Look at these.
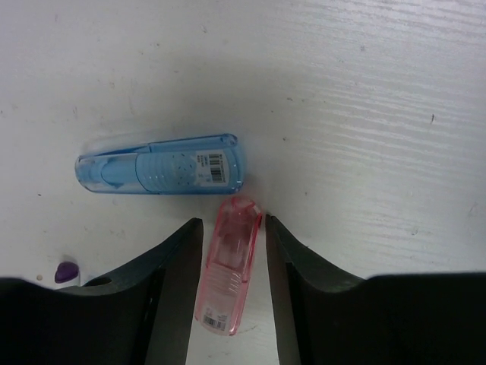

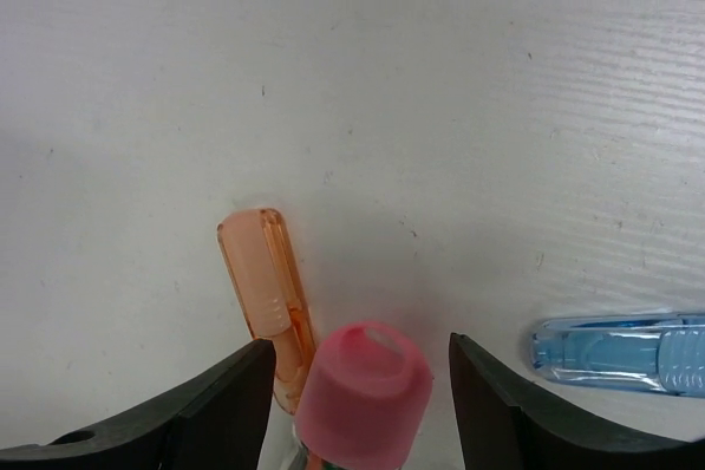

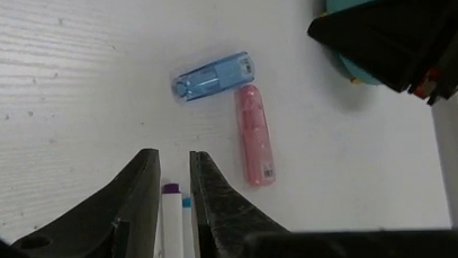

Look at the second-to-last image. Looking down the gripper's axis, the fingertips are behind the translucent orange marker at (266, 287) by 33 millimetres.
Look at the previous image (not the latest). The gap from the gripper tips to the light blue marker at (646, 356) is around 86 millimetres.
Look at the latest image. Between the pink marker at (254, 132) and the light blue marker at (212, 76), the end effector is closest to the light blue marker.
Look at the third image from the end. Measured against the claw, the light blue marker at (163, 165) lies left.
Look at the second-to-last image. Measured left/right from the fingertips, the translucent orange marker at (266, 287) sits 37 millimetres left.
